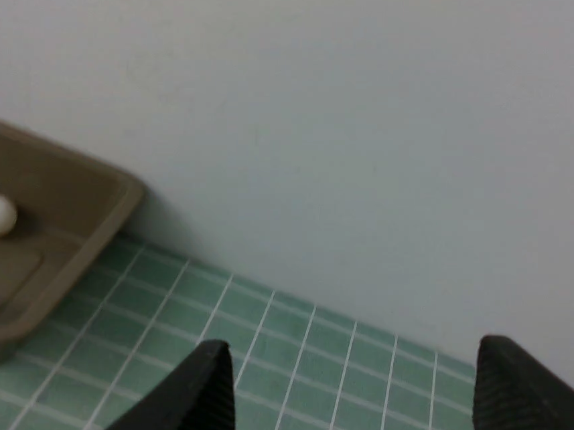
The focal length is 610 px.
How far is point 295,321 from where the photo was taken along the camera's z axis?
57.4 cm

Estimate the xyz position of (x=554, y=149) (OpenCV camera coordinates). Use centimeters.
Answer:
(20.1, -4.9, 44.4)

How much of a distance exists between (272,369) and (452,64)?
11.48 inches

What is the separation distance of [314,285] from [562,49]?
0.306 meters

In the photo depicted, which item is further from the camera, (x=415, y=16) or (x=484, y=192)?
(x=484, y=192)

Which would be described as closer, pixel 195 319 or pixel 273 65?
pixel 273 65

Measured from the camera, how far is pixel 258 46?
0.449m

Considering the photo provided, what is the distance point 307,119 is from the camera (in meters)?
0.475

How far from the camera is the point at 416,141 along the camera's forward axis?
1.527ft

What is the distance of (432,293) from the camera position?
0.560 metres

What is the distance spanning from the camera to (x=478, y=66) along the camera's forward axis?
41.9 cm

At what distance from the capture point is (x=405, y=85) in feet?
1.443

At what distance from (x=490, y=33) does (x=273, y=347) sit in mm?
316

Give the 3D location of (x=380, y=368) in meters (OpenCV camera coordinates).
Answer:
(0.088, 0.144, 0.562)

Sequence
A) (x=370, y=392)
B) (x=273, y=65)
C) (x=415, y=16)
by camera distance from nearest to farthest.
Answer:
(x=415, y=16) → (x=273, y=65) → (x=370, y=392)

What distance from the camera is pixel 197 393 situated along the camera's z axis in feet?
0.310

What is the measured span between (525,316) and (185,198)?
33.2 cm

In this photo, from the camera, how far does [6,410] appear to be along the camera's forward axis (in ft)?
1.439

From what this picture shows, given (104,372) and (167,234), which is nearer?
(104,372)

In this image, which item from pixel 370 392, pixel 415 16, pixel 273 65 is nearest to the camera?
pixel 415 16

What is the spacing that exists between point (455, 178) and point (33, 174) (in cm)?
35.8

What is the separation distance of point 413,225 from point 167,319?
22.7 centimetres

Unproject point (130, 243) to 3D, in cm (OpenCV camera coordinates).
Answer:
(-14.5, 2.7, 58.4)
